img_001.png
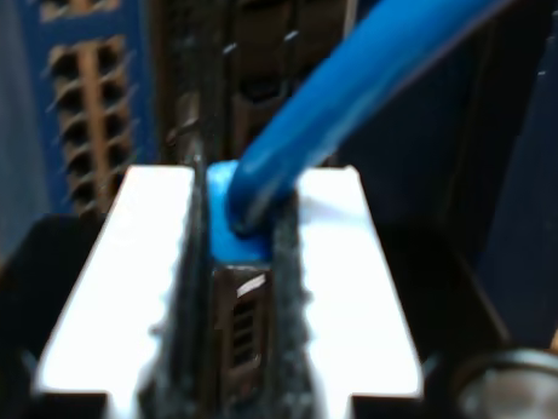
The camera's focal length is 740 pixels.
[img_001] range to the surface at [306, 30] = 31.0 cm.
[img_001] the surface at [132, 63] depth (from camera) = 28.4 cm.
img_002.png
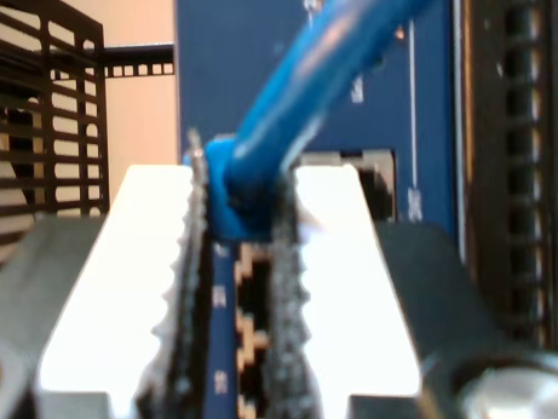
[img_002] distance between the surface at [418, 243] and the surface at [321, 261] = 1.4 cm.
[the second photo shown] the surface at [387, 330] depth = 7.4 cm.
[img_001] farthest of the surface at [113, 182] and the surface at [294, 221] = The surface at [113, 182].
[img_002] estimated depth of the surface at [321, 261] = 8.4 cm.
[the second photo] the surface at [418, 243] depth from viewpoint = 9.0 cm.
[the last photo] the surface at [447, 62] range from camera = 11.6 cm.
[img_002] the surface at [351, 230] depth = 9.1 cm.
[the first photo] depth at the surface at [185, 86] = 29.9 cm.
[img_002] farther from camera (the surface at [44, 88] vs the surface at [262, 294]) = The surface at [44, 88].
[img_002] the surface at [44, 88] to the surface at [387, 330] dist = 41.9 cm.
